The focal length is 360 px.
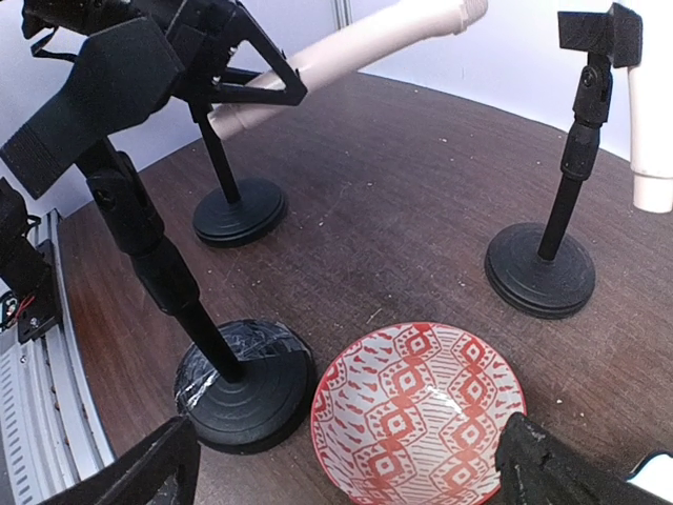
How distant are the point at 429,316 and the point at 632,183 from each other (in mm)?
376

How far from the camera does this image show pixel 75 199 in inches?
20.59

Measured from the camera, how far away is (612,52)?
129mm

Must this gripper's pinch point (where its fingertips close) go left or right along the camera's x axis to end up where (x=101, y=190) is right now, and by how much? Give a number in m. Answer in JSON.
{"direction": "left", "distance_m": 0.096}

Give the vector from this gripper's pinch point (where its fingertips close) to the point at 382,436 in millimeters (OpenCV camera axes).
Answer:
(24, 64, 113)

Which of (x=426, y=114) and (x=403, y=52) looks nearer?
(x=426, y=114)

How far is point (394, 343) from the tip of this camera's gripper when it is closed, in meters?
0.128

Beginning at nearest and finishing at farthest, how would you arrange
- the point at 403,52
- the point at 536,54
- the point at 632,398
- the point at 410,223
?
the point at 632,398 → the point at 410,223 → the point at 536,54 → the point at 403,52

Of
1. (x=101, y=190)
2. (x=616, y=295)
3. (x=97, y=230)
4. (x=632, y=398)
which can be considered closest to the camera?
(x=101, y=190)

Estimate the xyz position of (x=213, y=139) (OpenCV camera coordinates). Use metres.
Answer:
(-0.129, -0.111, 0.334)

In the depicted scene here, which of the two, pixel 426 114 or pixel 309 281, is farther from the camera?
pixel 426 114

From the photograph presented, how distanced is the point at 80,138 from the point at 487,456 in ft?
0.810

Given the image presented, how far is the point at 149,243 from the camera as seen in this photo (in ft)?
0.453

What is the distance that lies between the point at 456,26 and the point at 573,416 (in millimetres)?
293

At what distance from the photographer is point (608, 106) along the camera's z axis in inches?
6.79

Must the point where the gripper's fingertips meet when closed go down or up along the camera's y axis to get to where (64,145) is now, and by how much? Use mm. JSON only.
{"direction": "up", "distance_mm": 91}

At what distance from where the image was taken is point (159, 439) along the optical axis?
0.075 metres

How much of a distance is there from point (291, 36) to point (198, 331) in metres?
0.708

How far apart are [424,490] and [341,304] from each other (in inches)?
6.55

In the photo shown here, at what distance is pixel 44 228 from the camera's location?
1.507 ft

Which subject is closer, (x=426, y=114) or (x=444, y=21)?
(x=444, y=21)

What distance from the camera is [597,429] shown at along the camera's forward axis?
187mm

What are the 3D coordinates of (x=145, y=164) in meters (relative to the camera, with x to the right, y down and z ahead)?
(-0.353, -0.153, 0.565)

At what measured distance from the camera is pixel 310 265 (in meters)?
0.336

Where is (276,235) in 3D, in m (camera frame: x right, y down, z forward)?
(-0.069, -0.016, 0.373)

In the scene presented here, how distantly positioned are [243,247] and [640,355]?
0.395m

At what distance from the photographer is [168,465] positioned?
74 millimetres
